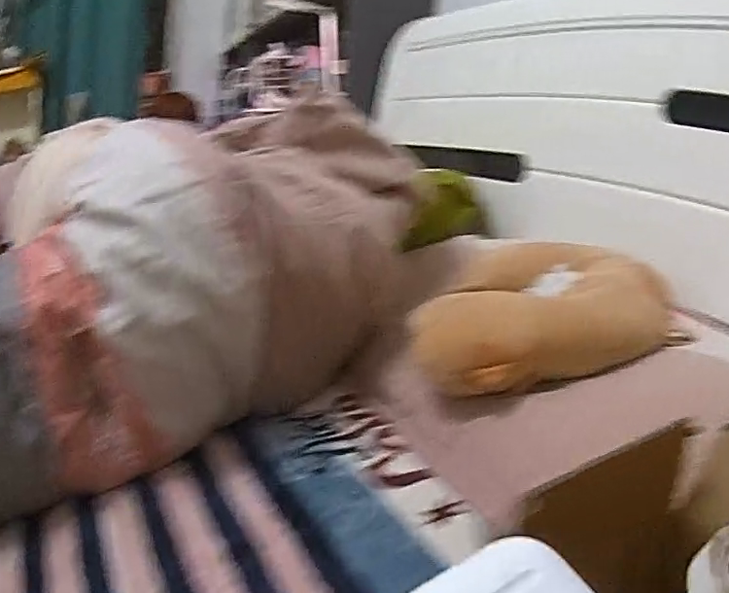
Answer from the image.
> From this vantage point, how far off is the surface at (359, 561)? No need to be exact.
Roughly 0.46 m
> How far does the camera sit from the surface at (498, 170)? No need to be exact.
Roughly 1.12 m
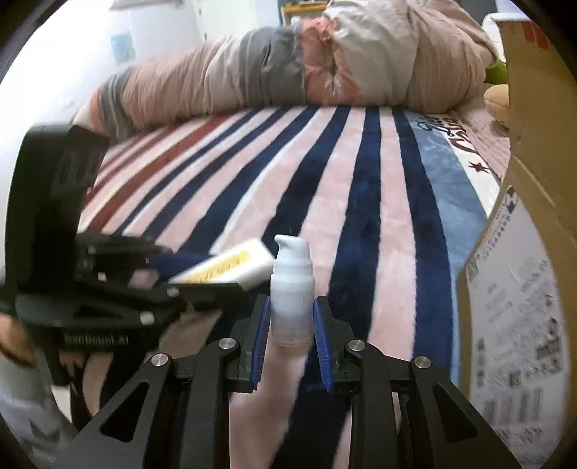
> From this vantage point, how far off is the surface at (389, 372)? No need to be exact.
Roughly 0.07 m
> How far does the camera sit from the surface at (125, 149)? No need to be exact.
Roughly 0.49 m
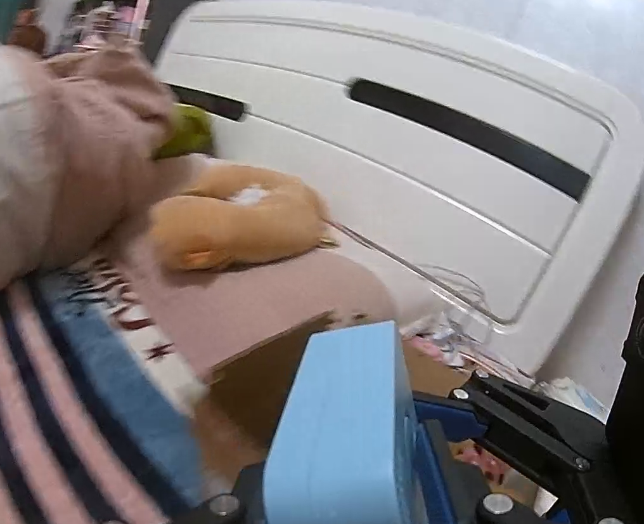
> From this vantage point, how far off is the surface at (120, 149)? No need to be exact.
Roughly 0.53 m
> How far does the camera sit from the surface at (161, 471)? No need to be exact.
Roughly 0.32 m
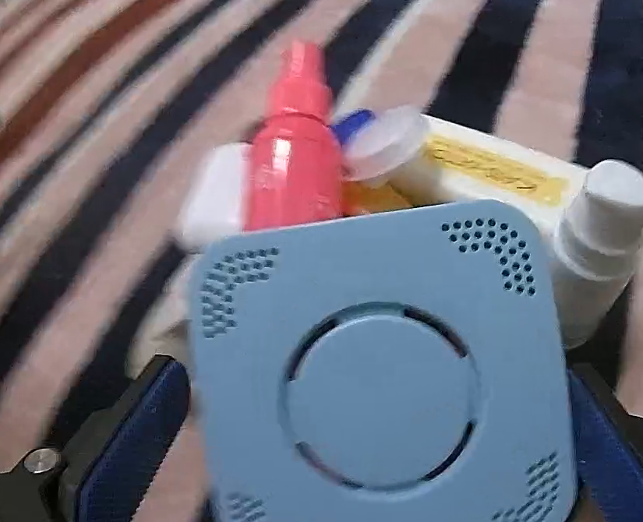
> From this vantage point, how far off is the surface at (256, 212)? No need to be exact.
Roughly 0.14 m
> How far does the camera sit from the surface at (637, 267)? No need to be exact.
Roughly 0.13 m
